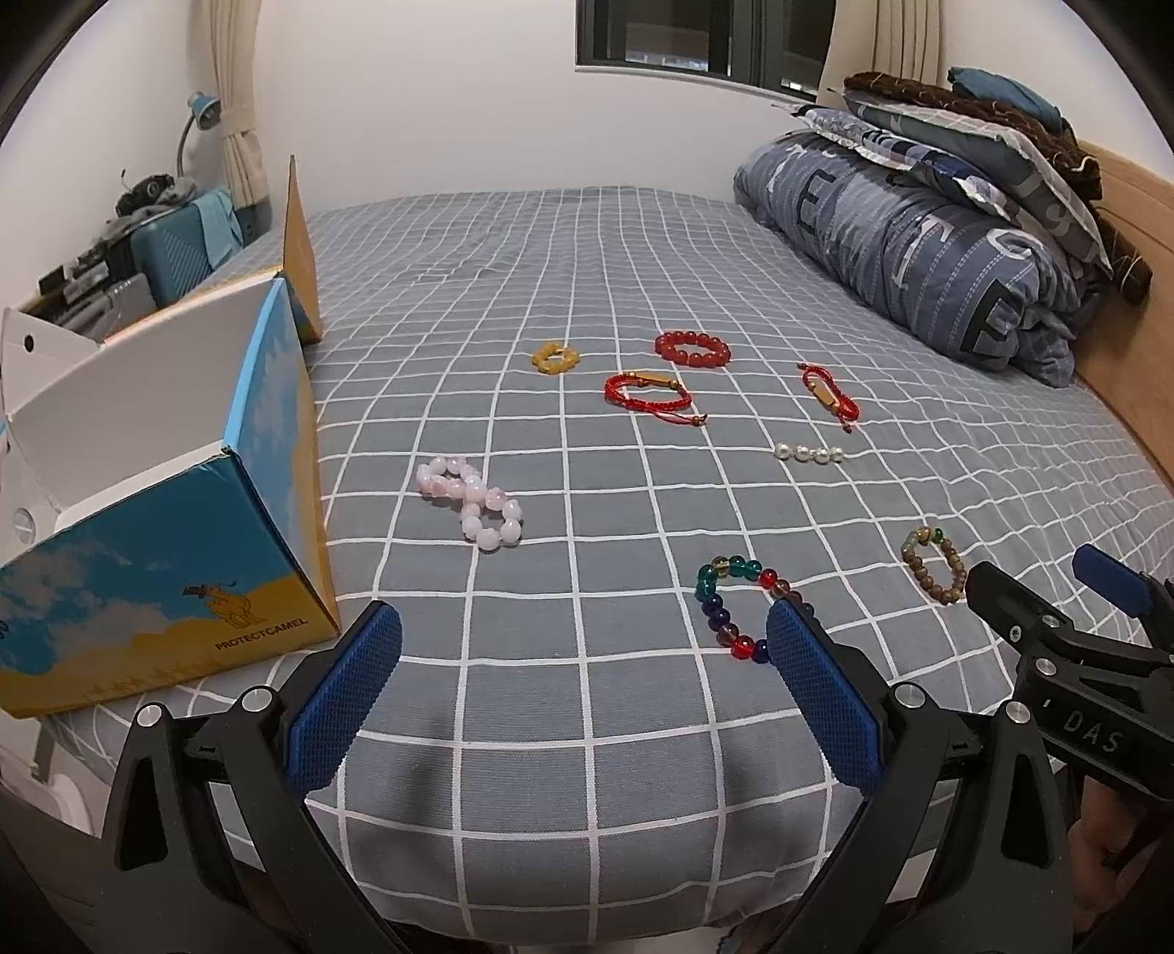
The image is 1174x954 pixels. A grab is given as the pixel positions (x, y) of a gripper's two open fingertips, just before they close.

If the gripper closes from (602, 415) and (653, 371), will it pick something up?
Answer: Yes

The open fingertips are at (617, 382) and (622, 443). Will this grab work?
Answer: No

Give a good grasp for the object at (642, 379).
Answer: [[593, 393], [707, 408]]

